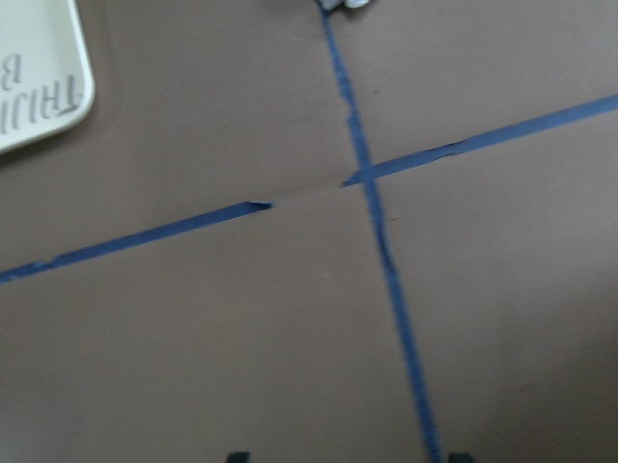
Prompt: What's the camera depth reading for pixel (191, 391) in inches? A rough figure will do.
Response: 13 inches

Prompt: Estimate the camera's range to pixel (51, 216). (Unit: inches) A rough figure will do.
Response: 14 inches

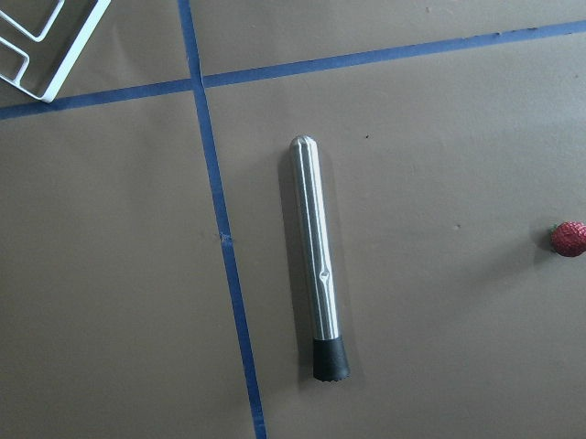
Prompt: What's the camera depth reading for pixel (206, 54) in inches? A rough figure will do.
Response: 14 inches

Prompt: Estimate the camera's range to pixel (550, 374). (Unit: inches) A rough figure will do.
Response: 16 inches

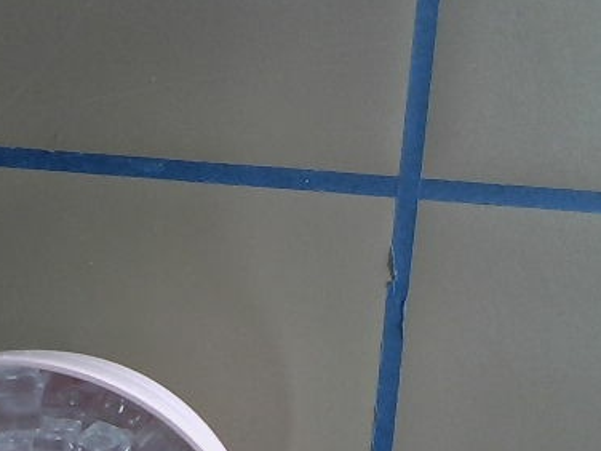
Prompt: What's the camera depth reading for pixel (285, 320) in inches? A rough figure will do.
Response: 14 inches

Prompt: Estimate the camera's range to pixel (299, 90). (Unit: inches) A rough figure will do.
Response: 14 inches

